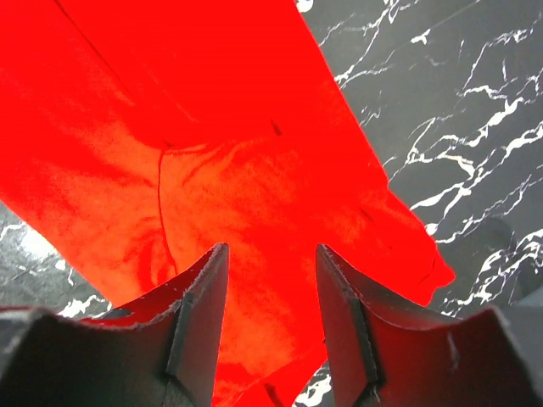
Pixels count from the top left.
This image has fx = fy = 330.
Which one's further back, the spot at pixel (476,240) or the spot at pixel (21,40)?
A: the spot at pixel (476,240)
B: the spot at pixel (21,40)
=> A: the spot at pixel (476,240)
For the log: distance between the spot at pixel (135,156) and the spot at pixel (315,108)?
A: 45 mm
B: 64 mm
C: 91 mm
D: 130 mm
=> D: 130 mm
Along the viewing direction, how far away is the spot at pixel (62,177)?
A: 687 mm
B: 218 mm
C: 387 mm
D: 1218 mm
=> B: 218 mm
